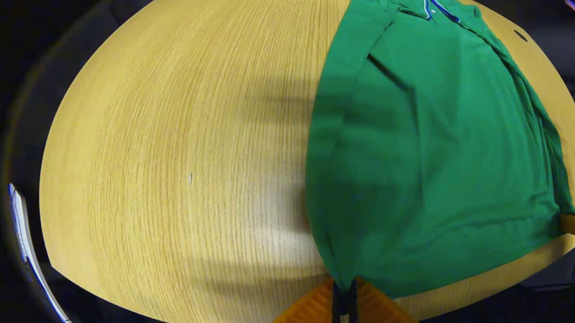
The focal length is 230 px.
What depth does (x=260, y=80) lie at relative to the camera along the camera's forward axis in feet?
0.497

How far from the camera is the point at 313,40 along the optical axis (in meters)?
0.167

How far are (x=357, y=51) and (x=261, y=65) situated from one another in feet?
0.255

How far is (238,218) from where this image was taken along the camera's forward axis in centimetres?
12.6

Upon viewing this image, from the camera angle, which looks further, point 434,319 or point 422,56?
point 422,56

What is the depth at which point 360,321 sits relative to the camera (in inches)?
2.83

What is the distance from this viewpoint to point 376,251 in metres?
0.115

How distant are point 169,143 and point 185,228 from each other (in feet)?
0.212

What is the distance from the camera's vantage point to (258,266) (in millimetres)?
118

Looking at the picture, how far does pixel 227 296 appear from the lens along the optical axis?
11.3cm

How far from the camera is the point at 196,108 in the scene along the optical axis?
0.147 m

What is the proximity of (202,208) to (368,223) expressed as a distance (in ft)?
0.334

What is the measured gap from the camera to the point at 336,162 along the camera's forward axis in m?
0.132

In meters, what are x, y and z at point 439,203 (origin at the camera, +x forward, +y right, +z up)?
(0.118, 0.098, -0.030)

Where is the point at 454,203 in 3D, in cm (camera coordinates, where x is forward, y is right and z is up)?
(11.7, 11.2, -3.0)

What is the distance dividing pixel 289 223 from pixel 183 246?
71mm

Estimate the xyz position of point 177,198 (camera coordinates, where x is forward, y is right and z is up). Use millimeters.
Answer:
(129, -72, -23)

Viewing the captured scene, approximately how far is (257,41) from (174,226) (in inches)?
6.68

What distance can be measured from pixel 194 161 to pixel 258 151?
43 mm
